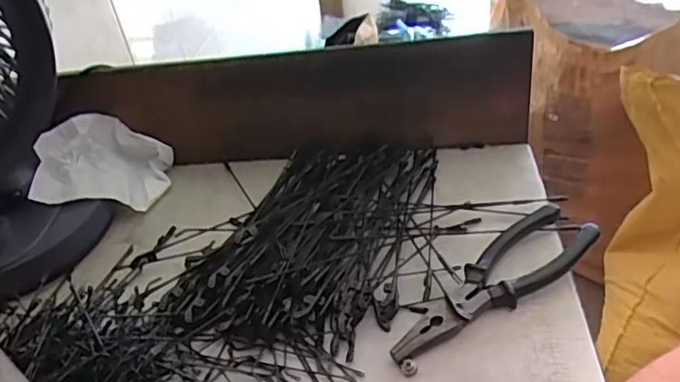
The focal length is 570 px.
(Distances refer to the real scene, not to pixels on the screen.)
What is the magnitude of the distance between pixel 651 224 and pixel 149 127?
3.190ft

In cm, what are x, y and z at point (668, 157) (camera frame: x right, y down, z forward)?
(55.6, -5.7, 96.6)

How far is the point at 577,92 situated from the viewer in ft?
3.485

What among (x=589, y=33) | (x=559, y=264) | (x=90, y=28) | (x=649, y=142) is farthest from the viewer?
(x=589, y=33)

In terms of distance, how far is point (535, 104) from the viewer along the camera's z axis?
1.081m

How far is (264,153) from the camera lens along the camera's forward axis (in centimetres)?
58.6

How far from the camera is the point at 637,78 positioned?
900 millimetres

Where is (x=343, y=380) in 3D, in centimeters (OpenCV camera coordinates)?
(0.3, 12.3, 37.1)

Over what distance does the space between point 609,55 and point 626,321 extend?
0.507 metres

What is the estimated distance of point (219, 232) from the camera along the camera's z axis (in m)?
0.505

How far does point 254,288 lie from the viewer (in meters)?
0.411

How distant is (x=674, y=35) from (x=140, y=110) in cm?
95.3

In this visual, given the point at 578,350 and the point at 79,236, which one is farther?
the point at 79,236

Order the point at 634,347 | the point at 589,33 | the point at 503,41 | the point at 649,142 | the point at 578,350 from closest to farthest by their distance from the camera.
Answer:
the point at 578,350 < the point at 503,41 < the point at 649,142 < the point at 634,347 < the point at 589,33

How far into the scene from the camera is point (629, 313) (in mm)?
1122

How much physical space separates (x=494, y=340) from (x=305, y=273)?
0.139m

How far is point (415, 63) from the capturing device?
53.8 cm

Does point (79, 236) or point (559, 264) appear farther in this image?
point (79, 236)

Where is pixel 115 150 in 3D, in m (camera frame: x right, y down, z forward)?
(-0.228, -0.042, 0.580)

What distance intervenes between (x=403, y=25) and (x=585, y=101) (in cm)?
79.3

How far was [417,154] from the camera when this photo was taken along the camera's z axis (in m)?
0.555

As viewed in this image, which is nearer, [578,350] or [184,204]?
[578,350]

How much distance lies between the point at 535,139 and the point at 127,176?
84.5 centimetres
